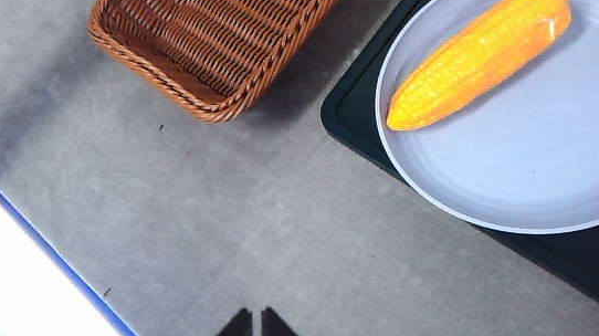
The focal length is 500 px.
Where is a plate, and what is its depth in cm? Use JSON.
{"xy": [508, 165], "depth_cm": 34.4}
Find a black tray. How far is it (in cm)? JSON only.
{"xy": [568, 254], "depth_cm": 31.9}
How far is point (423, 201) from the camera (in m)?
0.36
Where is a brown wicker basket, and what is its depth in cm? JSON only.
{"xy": [209, 30], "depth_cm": 46.1}
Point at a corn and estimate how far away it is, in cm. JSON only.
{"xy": [522, 27], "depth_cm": 32.1}
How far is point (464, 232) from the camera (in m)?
0.35
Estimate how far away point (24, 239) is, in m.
0.47
